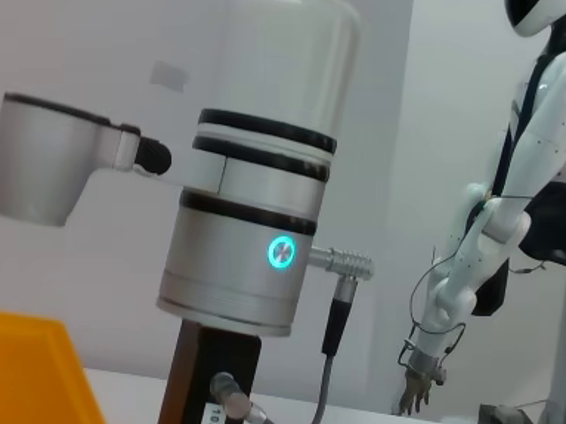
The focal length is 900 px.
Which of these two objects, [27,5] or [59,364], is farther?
[27,5]

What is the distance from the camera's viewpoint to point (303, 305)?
798 mm

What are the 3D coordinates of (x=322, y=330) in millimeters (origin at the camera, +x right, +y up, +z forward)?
(35, -105, 798)

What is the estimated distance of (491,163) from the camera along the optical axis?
2.129 m

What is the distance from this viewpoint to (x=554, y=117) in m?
1.755

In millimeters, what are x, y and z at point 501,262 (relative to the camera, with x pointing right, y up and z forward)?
(452, -104, 1861)

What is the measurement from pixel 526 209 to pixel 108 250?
1300 millimetres

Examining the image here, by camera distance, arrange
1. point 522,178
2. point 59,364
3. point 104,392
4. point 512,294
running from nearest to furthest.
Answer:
point 59,364, point 104,392, point 522,178, point 512,294

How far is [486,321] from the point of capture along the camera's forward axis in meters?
2.695

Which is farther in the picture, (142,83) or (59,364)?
(142,83)

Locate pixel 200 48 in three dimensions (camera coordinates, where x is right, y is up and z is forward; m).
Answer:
(-0.072, 0.143, 0.786)

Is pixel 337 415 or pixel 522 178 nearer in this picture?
pixel 337 415

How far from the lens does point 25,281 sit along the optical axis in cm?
82.4

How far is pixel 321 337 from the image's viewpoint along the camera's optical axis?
2.620 feet

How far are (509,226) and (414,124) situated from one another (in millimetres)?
855

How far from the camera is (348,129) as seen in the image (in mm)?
775

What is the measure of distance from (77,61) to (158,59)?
73 mm

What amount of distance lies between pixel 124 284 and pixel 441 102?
6.269ft

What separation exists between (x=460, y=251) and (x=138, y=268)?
1.188 meters

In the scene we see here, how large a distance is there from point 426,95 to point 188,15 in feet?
6.179

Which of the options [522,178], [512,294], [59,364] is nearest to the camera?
[59,364]

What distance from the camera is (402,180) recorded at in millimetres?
2631

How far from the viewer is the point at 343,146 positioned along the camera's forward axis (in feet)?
2.547
